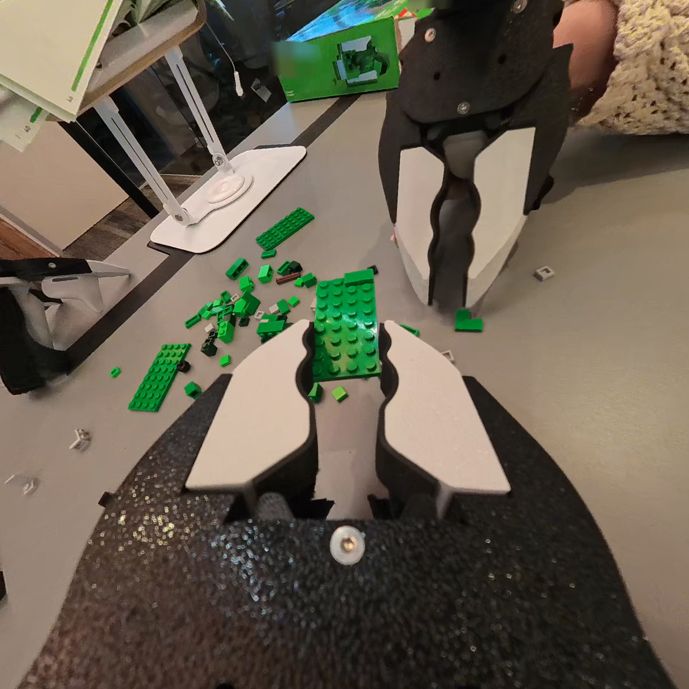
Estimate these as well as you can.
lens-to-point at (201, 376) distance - 24 centimetres
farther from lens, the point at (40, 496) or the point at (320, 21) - The point at (320, 21)
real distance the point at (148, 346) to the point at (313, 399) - 20 centimetres
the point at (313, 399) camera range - 19 centimetres
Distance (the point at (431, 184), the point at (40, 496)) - 36 centimetres
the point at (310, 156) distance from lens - 41 centimetres
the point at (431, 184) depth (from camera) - 17 centimetres
